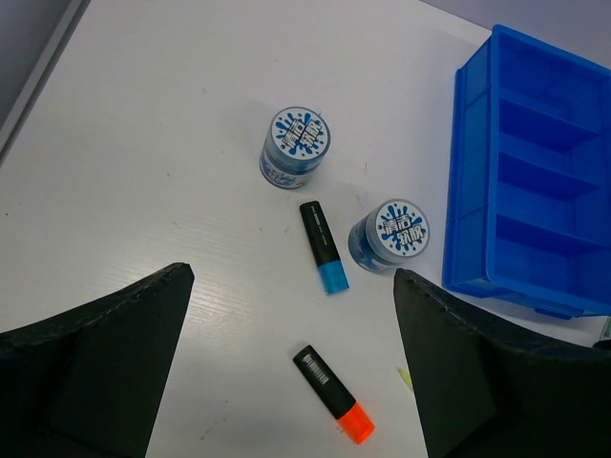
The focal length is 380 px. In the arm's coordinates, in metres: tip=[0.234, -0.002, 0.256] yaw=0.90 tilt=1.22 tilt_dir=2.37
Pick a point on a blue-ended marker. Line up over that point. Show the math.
Blue-ended marker: pixel (327, 260)
Going straight down, the gripper lands at: (235, 323)
Error right in the picture ≈ 0.093 m
Error up in the picture ≈ 0.068 m
Picture right, in the arm's axes = (cos(yaw), sin(yaw)) = (cos(0.90), sin(0.90)) = (0.622, 0.783)
Picture up, in the arm's axes = (-sin(yaw), cos(yaw)) = (-0.783, 0.622)
Move = error right × picture right + error up × picture up = 0.093 × (0.622, 0.783) + 0.068 × (-0.783, 0.622) = (0.005, 0.115) m
Goal = tip + move = (0.234, -0.002) + (0.005, 0.115) = (0.239, 0.113) m
Distance to move = √(0.005² + 0.115²) = 0.115 m
Lined up already (within 0.02 m)? 0.115 ≥ 0.02, so no
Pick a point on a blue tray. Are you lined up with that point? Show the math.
Blue tray: pixel (529, 228)
Going straight down, the gripper lands at: (235, 323)
Error right in the picture ≈ 0.333 m
Error up in the picture ≈ 0.114 m
Picture right, in the arm's axes = (cos(yaw), sin(yaw)) = (cos(0.90), sin(0.90)) = (0.622, 0.783)
Picture up, in the arm's axes = (-sin(yaw), cos(yaw)) = (-0.783, 0.622)
Move = error right × picture right + error up × picture up = 0.333 × (0.622, 0.783) + 0.114 × (-0.783, 0.622) = (0.118, 0.332) m
Goal = tip + move = (0.234, -0.002) + (0.118, 0.332) = (0.352, 0.330) m
Distance to move = √(0.118² + 0.332²) = 0.352 m
Lined up (within 0.02 m)? 0.352 ≥ 0.02, so no
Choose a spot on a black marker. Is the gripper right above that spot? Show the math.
Black marker: pixel (331, 391)
Going straight down, the gripper lands at: (235, 323)
Error right in the picture ≈ 0.096 m
Error up in the picture ≈ -0.064 m
Picture right, in the arm's axes = (cos(yaw), sin(yaw)) = (cos(0.90), sin(0.90)) = (0.622, 0.783)
Picture up, in the arm's axes = (-sin(yaw), cos(yaw)) = (-0.783, 0.622)
Move = error right × picture right + error up × picture up = 0.096 × (0.622, 0.783) + (-0.064) × (-0.783, 0.622) = (0.110, 0.035) m
Goal = tip + move = (0.234, -0.002) + (0.110, 0.035) = (0.344, 0.033) m
Distance to move = √(0.110² + 0.035²) = 0.115 m
Lined up (within 0.02 m)? 0.115 ≥ 0.02, so no
